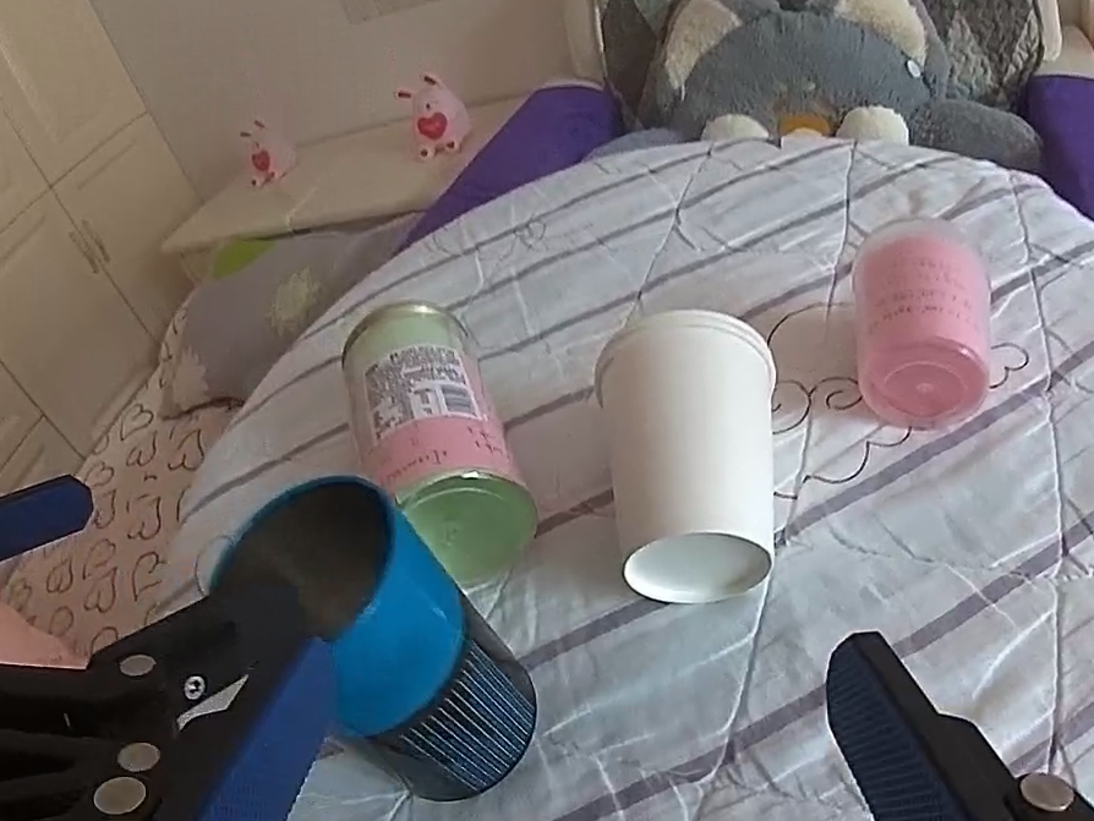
Q: Please compute the straight-line distance between the pink cup seen at (920,278) and the grey plush cat seen at (852,67). Answer in cm.
A: 71.4cm
Q: Please compute the straight-line distance between the blue tin cup seen at (438,698) and the white paper cup seen at (689,377). Answer in cm.
A: 14.3cm
Q: Would you say the grey plush cat seen at (852,67) or the white paper cup seen at (689,377) is farther from the camera?
A: the grey plush cat
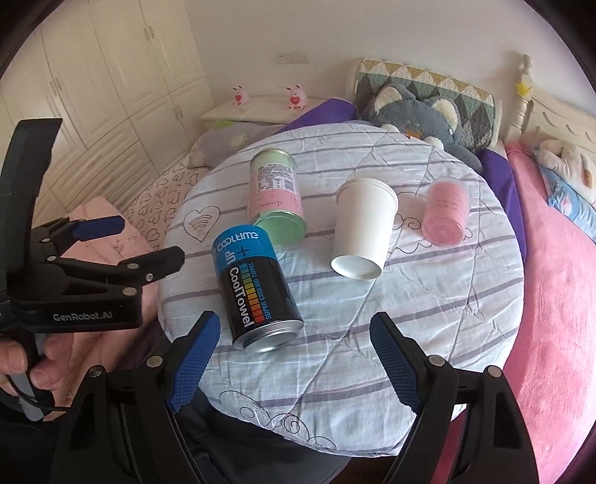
Q: Please compute the straight-line distance between the grey plush toy seen at (431,120) and the small pink cup seen at (447,198). Answer in cm.
A: 72.5cm
Q: Would you say the grey plush toy seen at (431,120) or the white paper cup seen at (367,202) is farther from the camera?
A: the grey plush toy
